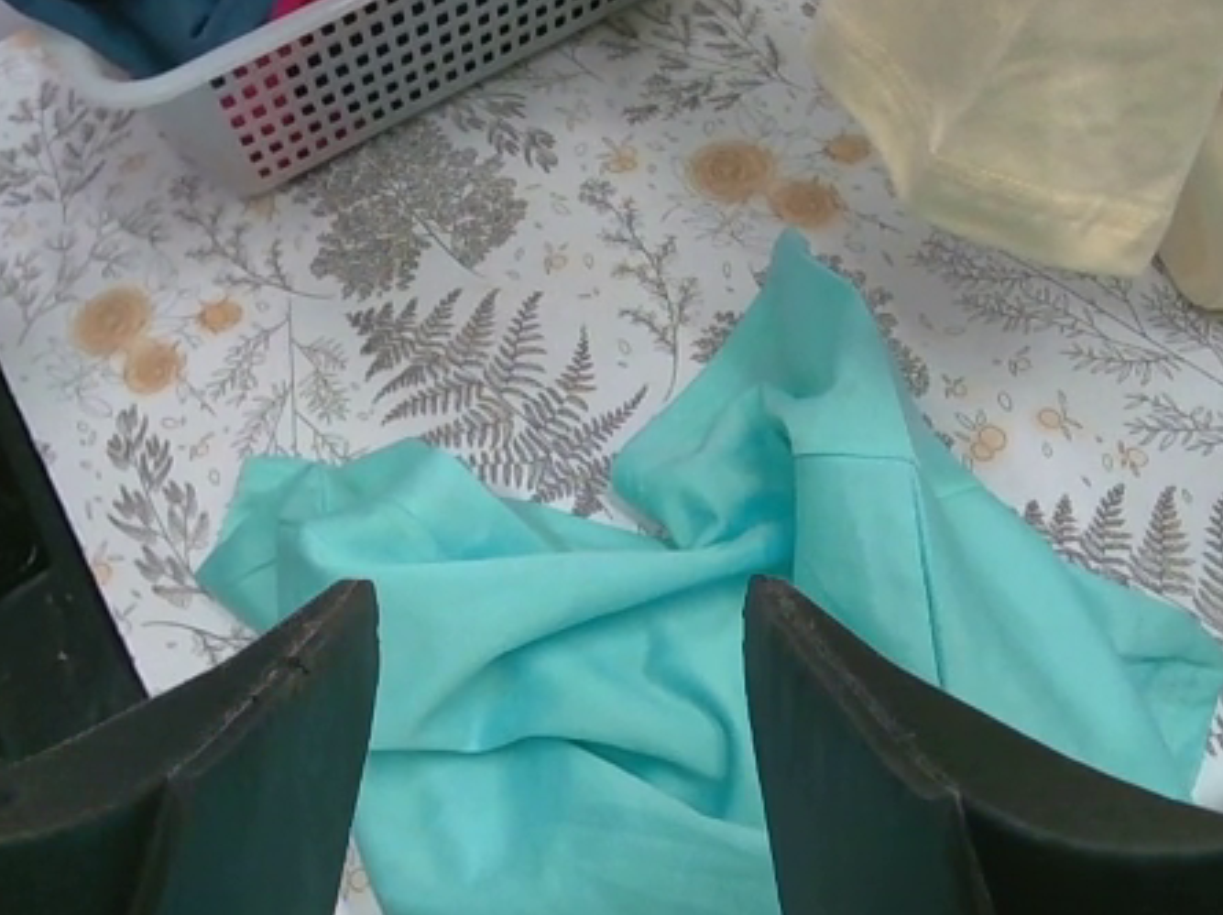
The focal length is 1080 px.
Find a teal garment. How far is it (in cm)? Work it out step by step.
Pixel: (559, 825)
Edges: (386, 905), (941, 446)
Span in the image = sqrt((941 - 386)^2 + (905 - 446)^2) = 720 px
Real span ≈ 23.3 cm
Depth = focal length * real span / span in the image = 1080 * 23.3 / 720 = 35.0 cm
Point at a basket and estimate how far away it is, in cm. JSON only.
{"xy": [358, 61], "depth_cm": 48.4}
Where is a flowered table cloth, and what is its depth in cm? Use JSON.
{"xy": [518, 273], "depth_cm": 49.4}
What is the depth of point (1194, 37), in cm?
23.9
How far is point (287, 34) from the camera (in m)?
0.438
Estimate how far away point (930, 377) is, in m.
0.436
